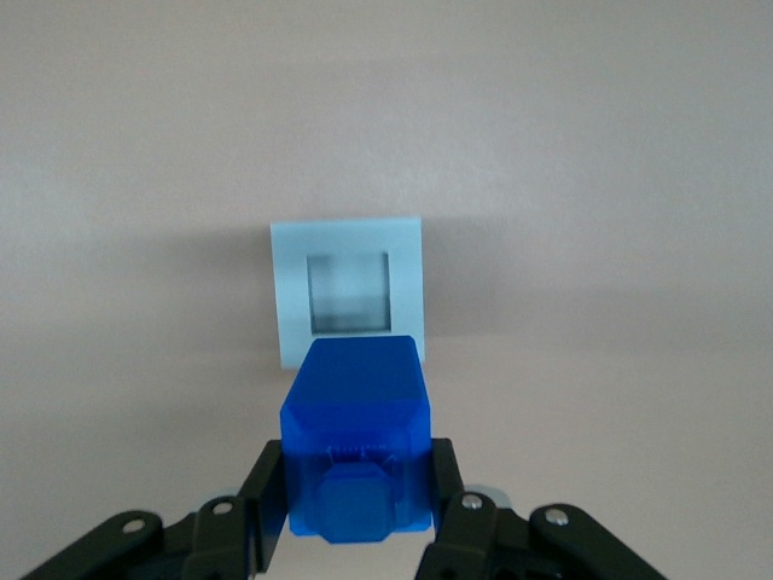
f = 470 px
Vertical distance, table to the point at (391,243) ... 8 centimeters
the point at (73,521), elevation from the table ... 0 centimeters
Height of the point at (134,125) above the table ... 0 centimeters
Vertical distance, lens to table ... 36 centimeters
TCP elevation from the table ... 22 centimeters
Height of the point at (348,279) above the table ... 7 centimeters
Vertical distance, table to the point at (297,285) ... 8 centimeters
